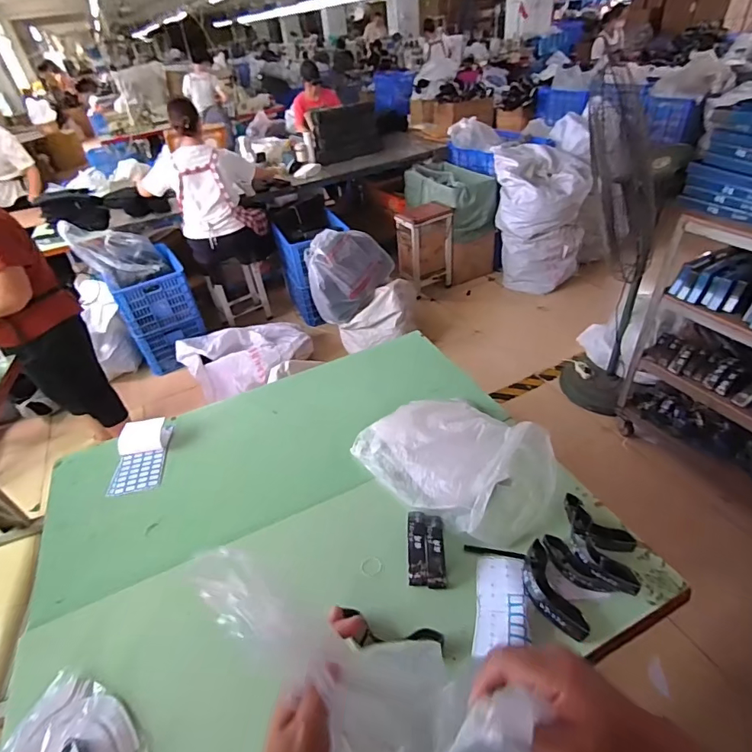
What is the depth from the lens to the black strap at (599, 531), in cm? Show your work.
Edge pixels: (564, 501), (635, 549)
Real size across the line of sight ≈ 18.0 cm
Size in the image = √((635 − 564)² + (549 − 501)²) = 86 px
Focal length ≈ 450 px
Depth = focal length × real size / size in the image = 450 × 18.0 / 86 = 94.2 cm
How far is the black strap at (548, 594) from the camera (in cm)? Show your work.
Edge pixels: (529, 548), (582, 641)
Real size across the line of sight ≈ 20.4 cm
Size in the image = √((582 − 529)² + (641 − 548)²) = 107 px
Depth = focal length × real size / size in the image = 450 × 20.4 / 107 = 85.8 cm
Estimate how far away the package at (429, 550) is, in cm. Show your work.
Edge pixels: (427, 513), (428, 588)
Real size across the line of sight ≈ 15.7 cm
Size in the image = √((428 − 427)² + (588 − 513)²) = 75 px
Depth = focal length × real size / size in the image = 450 × 15.7 / 75 = 94.2 cm
